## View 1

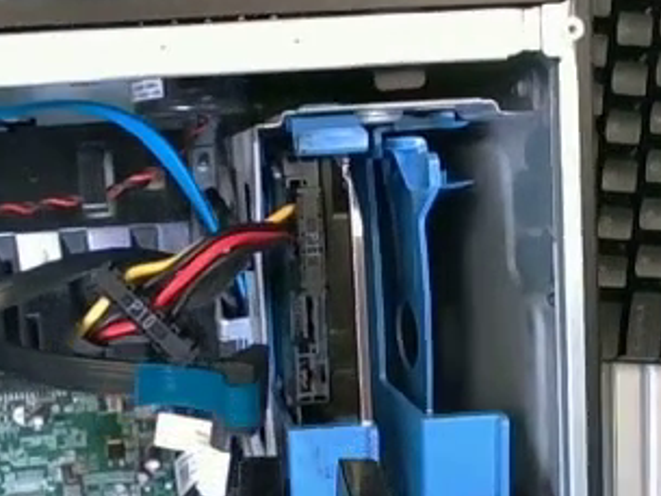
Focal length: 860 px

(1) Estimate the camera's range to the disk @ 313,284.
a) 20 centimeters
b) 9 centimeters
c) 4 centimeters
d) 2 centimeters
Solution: a) 20 centimeters
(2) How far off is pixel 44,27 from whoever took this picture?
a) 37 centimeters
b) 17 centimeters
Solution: b) 17 centimeters
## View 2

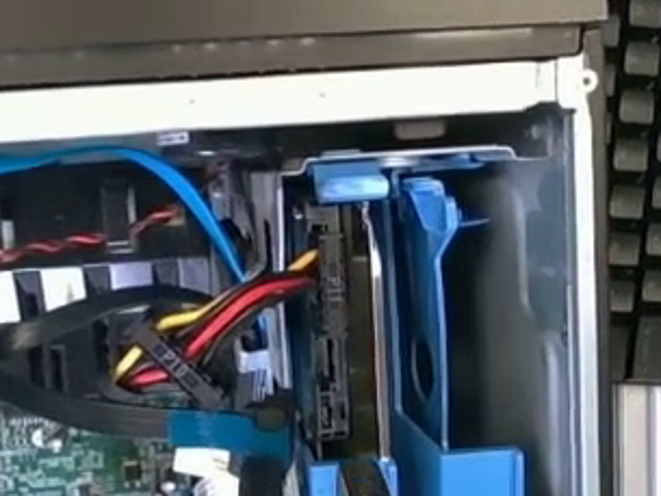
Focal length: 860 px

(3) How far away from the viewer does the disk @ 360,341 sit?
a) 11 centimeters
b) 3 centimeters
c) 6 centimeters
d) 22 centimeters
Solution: d) 22 centimeters
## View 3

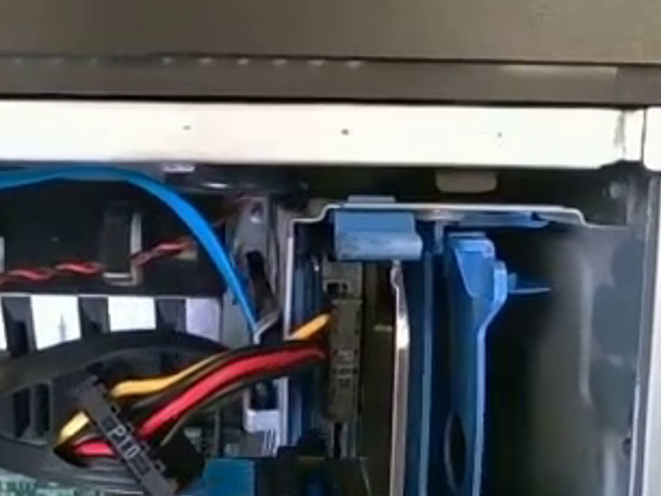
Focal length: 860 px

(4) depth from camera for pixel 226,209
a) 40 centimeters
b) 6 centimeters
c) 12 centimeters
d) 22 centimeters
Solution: d) 22 centimeters
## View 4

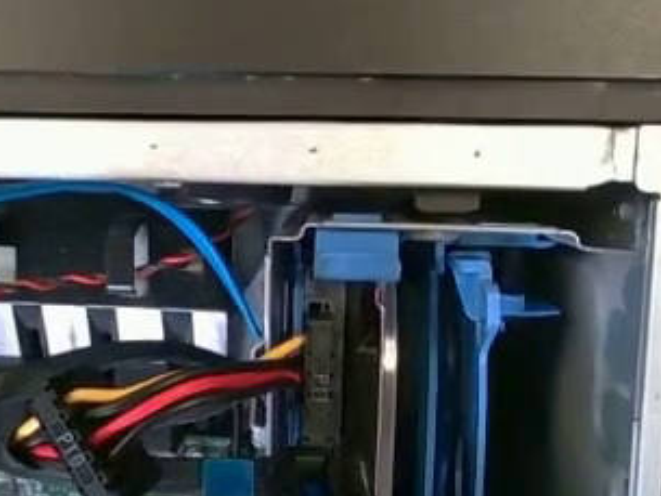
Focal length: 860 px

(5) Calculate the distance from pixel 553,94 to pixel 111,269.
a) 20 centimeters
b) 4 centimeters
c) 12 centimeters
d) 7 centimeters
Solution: c) 12 centimeters
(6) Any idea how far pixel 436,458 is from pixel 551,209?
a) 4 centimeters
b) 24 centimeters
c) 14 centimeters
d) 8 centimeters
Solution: d) 8 centimeters
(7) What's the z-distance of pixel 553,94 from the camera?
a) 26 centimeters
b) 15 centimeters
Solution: b) 15 centimeters
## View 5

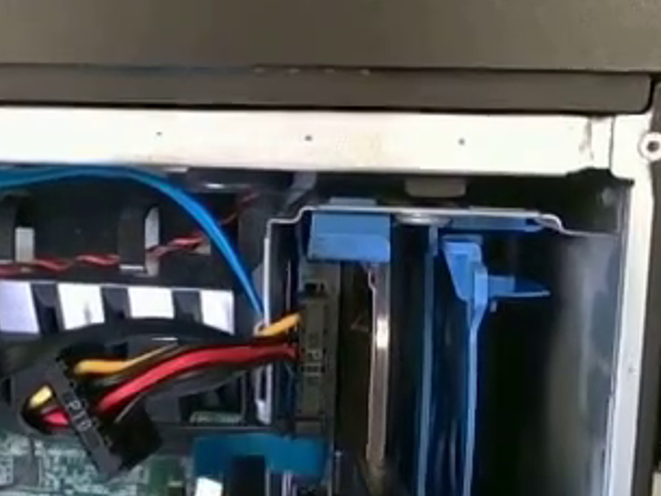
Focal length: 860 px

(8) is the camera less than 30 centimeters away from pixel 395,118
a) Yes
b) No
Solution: a) Yes
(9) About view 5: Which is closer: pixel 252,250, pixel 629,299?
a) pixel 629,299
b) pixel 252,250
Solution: a) pixel 629,299
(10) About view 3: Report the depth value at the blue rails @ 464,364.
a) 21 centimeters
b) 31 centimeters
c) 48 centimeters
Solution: a) 21 centimeters
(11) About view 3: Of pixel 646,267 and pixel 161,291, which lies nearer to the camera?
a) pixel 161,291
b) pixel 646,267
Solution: b) pixel 646,267
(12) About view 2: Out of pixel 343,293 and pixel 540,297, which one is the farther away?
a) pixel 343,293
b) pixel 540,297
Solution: b) pixel 540,297
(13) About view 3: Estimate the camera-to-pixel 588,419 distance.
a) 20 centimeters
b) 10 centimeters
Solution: a) 20 centimeters
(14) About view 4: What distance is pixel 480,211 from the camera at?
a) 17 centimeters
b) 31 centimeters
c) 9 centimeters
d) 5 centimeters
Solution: a) 17 centimeters
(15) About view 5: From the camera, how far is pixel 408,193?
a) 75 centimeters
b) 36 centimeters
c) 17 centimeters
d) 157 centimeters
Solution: c) 17 centimeters
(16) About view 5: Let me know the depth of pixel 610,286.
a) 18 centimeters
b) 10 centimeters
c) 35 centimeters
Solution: a) 18 centimeters
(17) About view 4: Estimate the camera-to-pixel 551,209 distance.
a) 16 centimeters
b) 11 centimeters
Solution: a) 16 centimeters
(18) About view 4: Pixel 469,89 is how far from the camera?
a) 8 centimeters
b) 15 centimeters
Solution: b) 15 centimeters
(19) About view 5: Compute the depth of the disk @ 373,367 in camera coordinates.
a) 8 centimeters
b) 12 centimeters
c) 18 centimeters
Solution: c) 18 centimeters
